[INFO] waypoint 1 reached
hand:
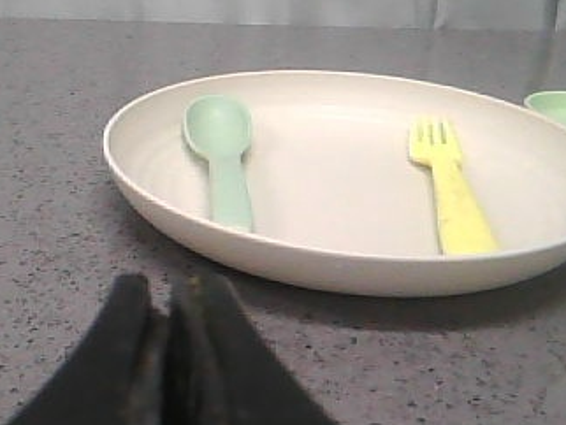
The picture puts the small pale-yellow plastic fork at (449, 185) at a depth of 40.2 cm.
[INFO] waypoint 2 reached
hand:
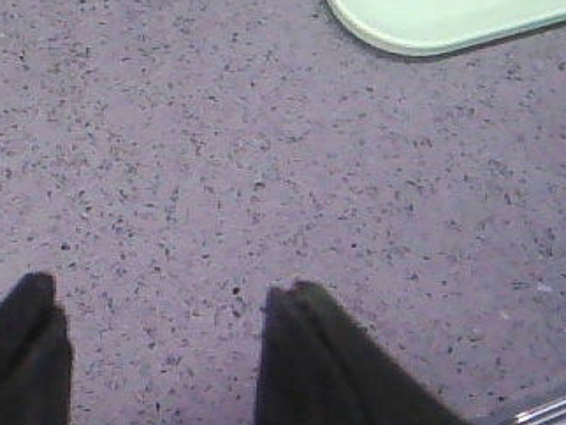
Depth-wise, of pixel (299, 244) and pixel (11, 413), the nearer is pixel (11, 413).
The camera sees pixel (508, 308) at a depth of 30.2 cm.
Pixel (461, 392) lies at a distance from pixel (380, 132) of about 9.6 cm.
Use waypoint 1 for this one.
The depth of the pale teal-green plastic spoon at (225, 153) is 42.4 cm.
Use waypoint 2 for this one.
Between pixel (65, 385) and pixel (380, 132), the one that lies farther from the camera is pixel (380, 132).
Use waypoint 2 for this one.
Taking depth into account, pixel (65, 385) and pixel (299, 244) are 19.0 cm apart.
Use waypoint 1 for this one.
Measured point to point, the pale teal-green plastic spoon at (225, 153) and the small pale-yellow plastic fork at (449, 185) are 10.6 cm apart.
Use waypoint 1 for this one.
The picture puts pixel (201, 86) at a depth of 46.6 cm.
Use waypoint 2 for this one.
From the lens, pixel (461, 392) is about 28.6 cm away.
